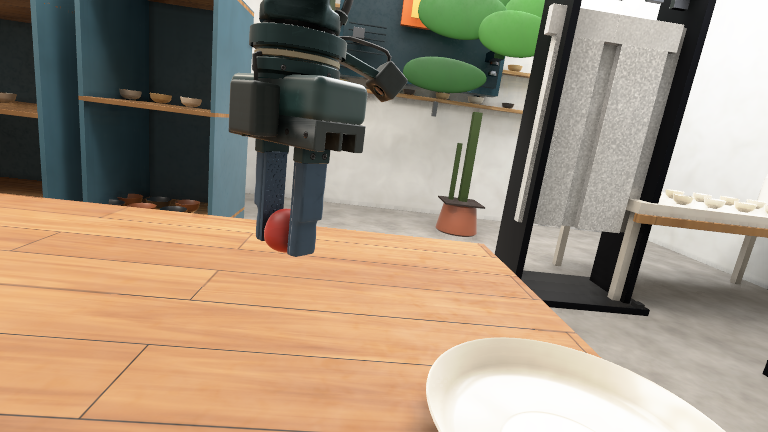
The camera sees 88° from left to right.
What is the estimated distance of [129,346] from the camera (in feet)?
1.628

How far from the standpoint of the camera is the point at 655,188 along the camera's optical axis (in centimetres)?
271.3

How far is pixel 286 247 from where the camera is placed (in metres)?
0.314

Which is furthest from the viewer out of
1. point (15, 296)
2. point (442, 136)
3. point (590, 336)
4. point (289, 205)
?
point (442, 136)

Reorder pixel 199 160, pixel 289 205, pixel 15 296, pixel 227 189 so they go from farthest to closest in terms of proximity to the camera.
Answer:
pixel 289 205 > pixel 199 160 > pixel 227 189 > pixel 15 296

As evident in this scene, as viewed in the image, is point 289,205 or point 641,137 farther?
point 289,205

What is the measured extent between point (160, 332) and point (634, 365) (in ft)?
7.888

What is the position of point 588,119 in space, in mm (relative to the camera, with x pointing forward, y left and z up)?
(2691, -1386, 654)

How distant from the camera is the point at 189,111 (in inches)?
102.59

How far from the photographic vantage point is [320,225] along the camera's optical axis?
4107 mm

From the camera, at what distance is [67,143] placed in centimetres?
269.9

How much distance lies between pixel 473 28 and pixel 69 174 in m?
3.771

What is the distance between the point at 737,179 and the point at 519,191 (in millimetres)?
3221

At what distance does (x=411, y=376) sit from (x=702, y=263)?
5.507m

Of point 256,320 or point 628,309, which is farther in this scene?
point 628,309

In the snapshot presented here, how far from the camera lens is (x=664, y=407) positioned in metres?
0.445

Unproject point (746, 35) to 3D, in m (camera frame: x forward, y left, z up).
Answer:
(4.399, -4.016, 2.000)

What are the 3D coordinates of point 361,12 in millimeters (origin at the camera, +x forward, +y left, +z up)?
(4449, 252, 2280)

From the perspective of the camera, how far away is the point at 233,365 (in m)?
0.486

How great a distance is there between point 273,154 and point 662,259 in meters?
5.382

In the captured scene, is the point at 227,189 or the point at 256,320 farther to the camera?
the point at 227,189

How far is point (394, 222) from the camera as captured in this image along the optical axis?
15.250 feet

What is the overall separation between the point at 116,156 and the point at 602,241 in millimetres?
3829
